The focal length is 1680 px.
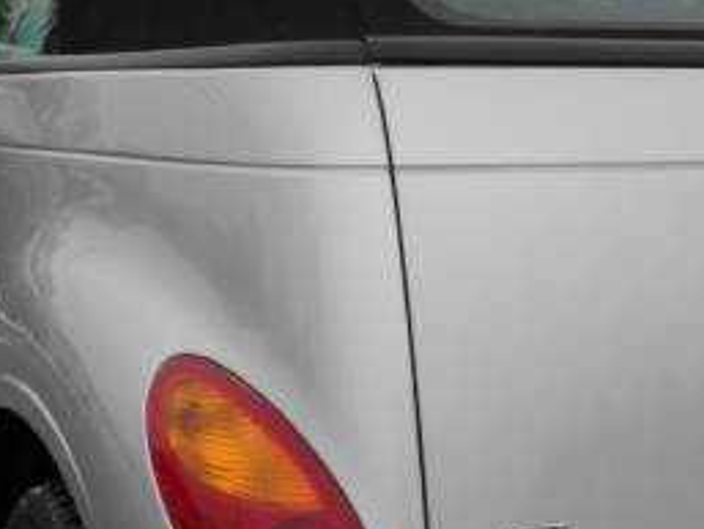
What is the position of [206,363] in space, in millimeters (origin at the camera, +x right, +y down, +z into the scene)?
(-158, 109, 1877)

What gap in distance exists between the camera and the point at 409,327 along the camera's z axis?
1.76 m

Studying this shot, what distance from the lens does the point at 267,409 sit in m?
1.81

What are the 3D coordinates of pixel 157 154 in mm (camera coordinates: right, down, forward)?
(-233, -131, 2094)

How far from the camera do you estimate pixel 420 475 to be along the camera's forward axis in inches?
68.4

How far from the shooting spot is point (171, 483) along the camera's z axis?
6.10ft

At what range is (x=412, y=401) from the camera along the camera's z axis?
1746mm

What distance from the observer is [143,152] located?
2.13 meters

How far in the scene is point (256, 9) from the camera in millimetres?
2138

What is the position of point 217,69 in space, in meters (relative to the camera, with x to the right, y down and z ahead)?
(-0.16, -0.23, 2.03)

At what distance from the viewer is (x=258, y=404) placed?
5.96ft

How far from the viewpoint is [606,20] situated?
2.16 metres
